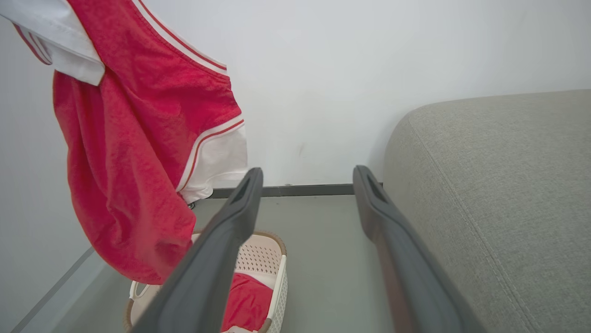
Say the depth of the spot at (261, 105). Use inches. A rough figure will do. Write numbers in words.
twenty-four inches
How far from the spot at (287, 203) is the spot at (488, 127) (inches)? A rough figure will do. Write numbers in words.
twenty-three inches
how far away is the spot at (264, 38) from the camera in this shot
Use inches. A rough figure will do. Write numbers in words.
twenty inches
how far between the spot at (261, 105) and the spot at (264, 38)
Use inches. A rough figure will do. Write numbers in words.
seven inches
